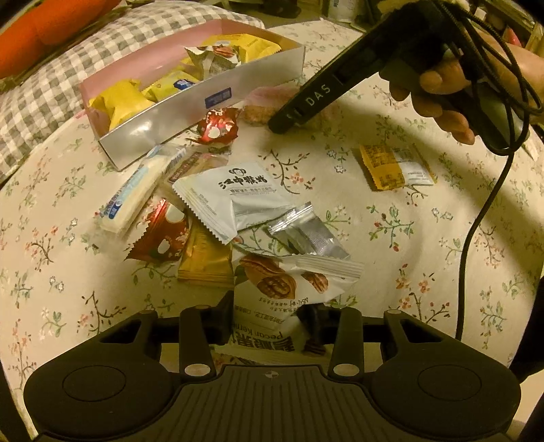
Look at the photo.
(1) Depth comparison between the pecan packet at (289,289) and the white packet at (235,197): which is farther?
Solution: Probably the white packet.
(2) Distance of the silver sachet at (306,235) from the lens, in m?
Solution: Roughly 0.177 m.
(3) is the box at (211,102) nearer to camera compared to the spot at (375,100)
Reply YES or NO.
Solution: YES
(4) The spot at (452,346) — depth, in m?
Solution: Estimated at 0.060 m.
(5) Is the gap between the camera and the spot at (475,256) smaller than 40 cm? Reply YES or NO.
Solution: YES
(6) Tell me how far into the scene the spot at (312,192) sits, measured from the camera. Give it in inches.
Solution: Maybe 8.0 in.
